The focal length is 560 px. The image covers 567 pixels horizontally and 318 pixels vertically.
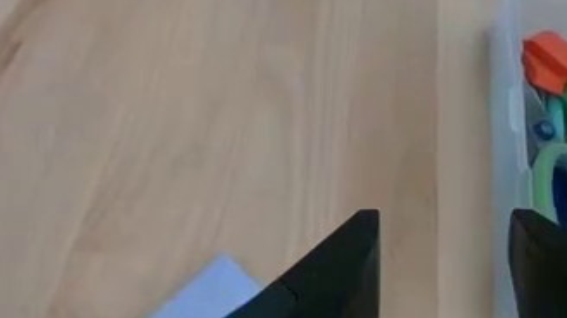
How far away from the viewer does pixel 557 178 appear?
24.0 cm

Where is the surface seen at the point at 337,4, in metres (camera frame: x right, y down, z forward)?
(0.030, -0.085, 0.304)

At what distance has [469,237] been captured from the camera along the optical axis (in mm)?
249

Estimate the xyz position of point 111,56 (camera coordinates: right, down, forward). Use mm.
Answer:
(-71, -44, 252)

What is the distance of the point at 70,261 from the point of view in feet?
0.68

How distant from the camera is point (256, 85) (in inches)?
10.34

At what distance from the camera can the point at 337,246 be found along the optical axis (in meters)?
0.09

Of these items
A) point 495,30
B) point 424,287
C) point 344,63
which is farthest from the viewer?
point 495,30

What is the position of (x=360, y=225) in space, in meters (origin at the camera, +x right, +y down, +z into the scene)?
(0.013, 0.011, 0.096)

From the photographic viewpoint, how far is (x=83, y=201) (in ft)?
0.72

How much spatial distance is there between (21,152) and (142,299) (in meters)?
0.07

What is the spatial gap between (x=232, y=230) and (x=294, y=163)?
4.1cm

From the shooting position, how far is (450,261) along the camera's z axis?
0.24 meters

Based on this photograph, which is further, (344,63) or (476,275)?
(344,63)

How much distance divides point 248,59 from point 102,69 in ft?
0.20

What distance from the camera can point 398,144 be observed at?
10.48 inches

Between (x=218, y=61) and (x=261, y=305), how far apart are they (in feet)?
0.68

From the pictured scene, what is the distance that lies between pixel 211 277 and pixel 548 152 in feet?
0.50

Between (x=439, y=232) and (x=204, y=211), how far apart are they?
10.3 centimetres

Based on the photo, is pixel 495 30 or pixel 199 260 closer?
pixel 199 260

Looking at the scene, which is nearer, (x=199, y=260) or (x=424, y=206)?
(x=199, y=260)

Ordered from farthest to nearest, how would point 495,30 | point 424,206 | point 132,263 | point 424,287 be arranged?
1. point 495,30
2. point 424,206
3. point 424,287
4. point 132,263

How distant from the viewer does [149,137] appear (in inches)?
9.34
